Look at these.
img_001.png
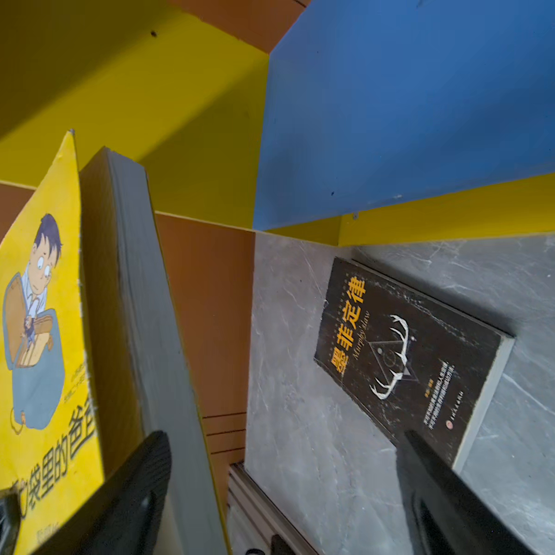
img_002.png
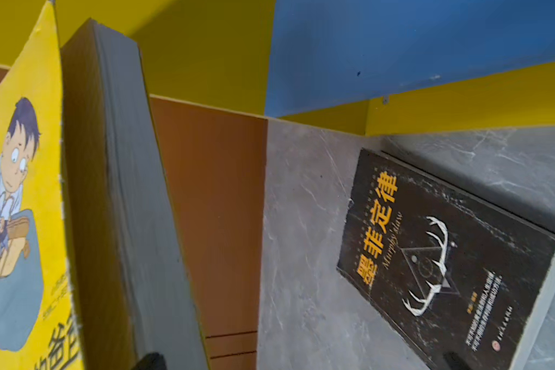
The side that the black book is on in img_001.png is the right.
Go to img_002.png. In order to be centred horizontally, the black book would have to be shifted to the left.
